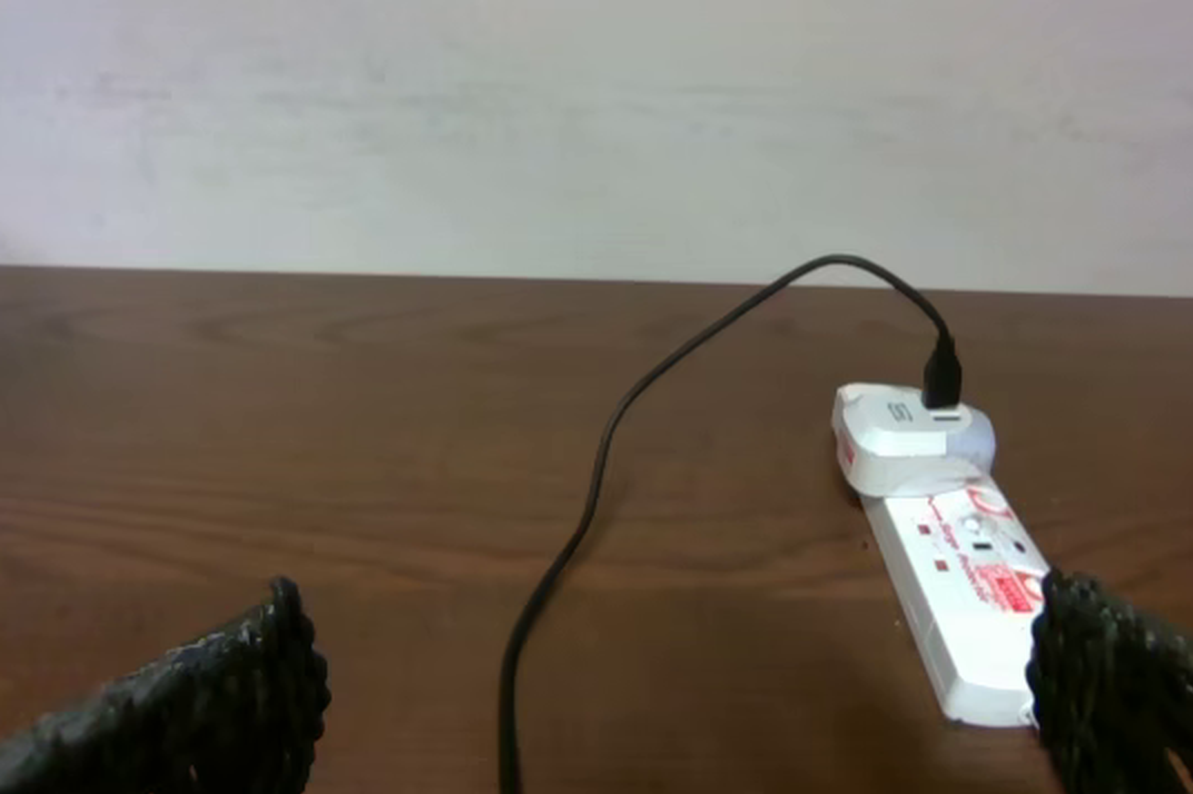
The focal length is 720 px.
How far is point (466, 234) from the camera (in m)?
0.599
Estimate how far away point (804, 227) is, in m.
0.598
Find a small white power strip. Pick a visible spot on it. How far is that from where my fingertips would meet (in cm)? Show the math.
Where the fingertips would meet: pixel (662, 662), depth: about 9.5 cm
Small white power strip: pixel (964, 559), depth: about 30.2 cm
Ahead = object depth - fingertip depth = 30.2 - 9.5 = 20.7 cm
Right of the fingertips: about 12.6 cm
Down from the fingertips: about 3.3 cm
Total distance = sqrt(ahead^2 + right^2 + down^2) = sqrt(20.7^2 + 12.6^2 + 3.3^2) = 24.5 cm
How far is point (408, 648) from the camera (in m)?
0.293
